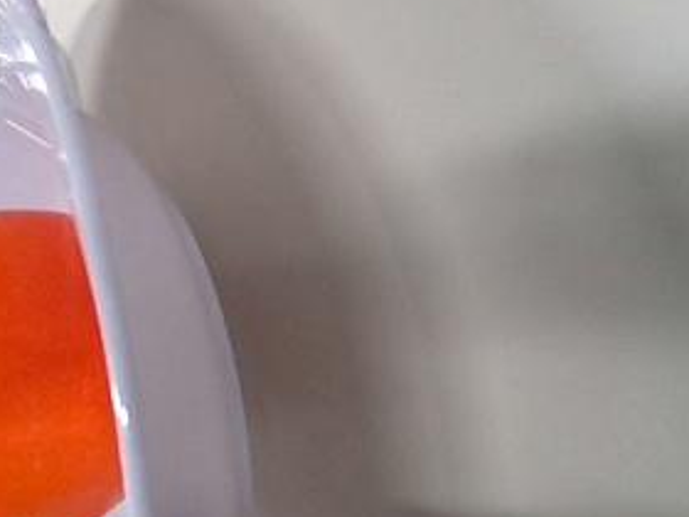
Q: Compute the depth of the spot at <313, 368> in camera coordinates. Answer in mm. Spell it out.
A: two hundred ten millimetres
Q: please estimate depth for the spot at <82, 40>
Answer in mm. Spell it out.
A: two hundred seventy-four millimetres
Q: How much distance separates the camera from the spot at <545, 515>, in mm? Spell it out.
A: one hundred sixty-two millimetres
